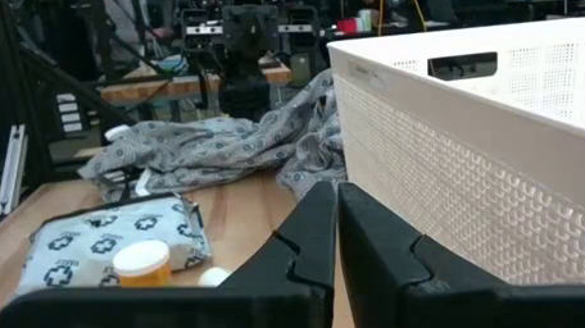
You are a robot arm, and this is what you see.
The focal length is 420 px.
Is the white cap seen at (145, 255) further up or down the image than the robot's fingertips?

Down.

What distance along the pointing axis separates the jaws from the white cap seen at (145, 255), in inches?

7.7 inches.

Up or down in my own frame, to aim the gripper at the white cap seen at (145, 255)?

Down.

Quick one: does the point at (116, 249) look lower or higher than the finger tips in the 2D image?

Lower.

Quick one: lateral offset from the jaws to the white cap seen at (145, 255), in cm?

Left by 14.4 centimetres.

